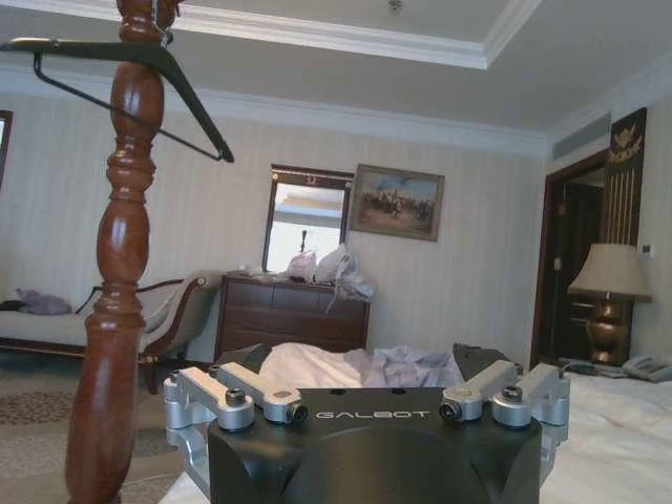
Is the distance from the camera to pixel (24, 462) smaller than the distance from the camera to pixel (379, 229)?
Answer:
Yes
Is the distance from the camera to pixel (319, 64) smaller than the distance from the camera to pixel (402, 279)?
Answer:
Yes
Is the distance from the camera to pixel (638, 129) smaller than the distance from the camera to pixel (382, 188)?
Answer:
Yes
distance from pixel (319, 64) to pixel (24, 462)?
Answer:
2.87 m
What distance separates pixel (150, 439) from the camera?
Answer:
2.11 m
